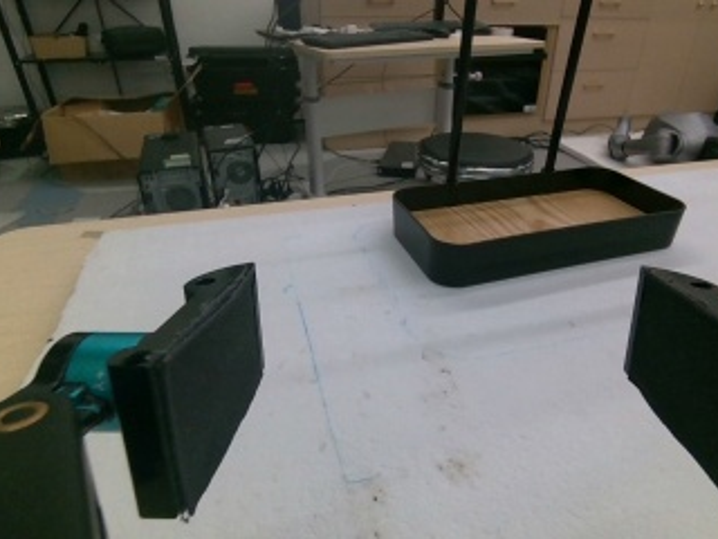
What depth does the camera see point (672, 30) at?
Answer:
2.685 meters.
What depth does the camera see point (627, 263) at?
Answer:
0.325 meters.
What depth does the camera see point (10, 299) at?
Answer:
0.347 meters.
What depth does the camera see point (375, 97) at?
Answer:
1.927 meters.
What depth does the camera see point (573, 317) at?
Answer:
0.275 meters.
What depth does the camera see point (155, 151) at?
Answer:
1.549 meters.
